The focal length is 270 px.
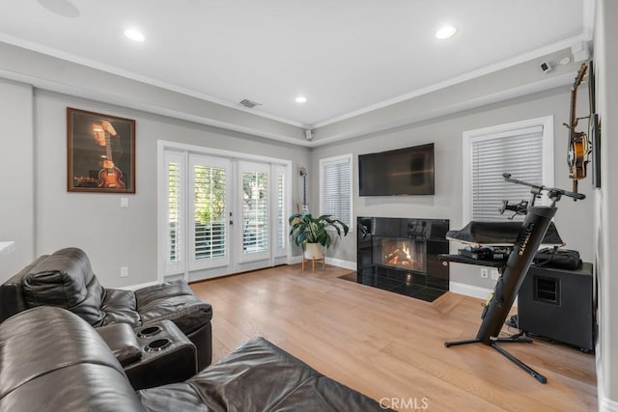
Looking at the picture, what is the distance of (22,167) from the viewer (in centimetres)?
279

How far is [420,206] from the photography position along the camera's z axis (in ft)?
13.1

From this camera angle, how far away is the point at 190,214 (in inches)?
160

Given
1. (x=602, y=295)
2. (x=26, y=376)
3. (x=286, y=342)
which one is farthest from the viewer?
(x=286, y=342)

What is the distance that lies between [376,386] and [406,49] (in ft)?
9.54

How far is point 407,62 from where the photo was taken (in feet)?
9.61

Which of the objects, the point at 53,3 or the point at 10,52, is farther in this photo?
the point at 10,52

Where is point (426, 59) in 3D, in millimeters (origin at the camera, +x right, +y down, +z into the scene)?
(1227, -1535, 2867)

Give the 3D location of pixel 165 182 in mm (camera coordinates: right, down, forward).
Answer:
(-2005, -324, 3834)

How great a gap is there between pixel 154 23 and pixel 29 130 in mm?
1811

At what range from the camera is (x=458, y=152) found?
141 inches

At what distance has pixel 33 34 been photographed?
248 centimetres

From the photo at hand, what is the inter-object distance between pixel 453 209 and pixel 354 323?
2045 mm

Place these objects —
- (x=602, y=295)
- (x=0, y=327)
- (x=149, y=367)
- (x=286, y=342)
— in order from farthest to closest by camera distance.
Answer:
(x=286, y=342) → (x=602, y=295) → (x=149, y=367) → (x=0, y=327)

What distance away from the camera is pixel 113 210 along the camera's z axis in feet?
11.2

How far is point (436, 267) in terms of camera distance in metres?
3.79

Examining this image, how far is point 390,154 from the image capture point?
4.23 meters

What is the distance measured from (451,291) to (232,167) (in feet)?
12.2

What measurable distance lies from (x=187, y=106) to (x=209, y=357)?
309 cm

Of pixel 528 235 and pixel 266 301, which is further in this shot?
pixel 266 301

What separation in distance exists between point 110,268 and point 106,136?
1625 mm

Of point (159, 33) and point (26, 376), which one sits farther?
point (159, 33)

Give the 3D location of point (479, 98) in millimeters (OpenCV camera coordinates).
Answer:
(1949, -1226, 3135)
